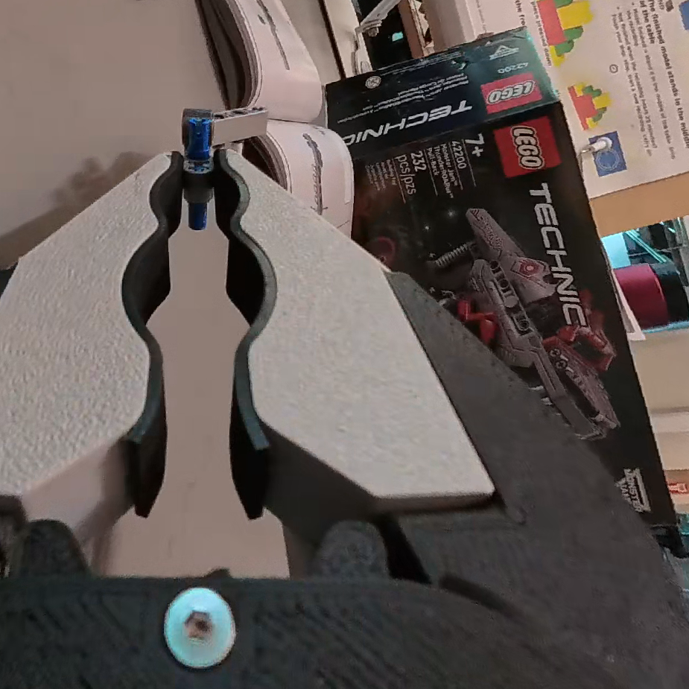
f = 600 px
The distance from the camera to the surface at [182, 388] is 18.5cm.
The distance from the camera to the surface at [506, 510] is 7.4cm.
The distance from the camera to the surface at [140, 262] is 9.3cm.
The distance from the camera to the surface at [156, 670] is 5.2cm.
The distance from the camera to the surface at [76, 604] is 5.3cm.
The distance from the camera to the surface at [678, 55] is 50.6cm.
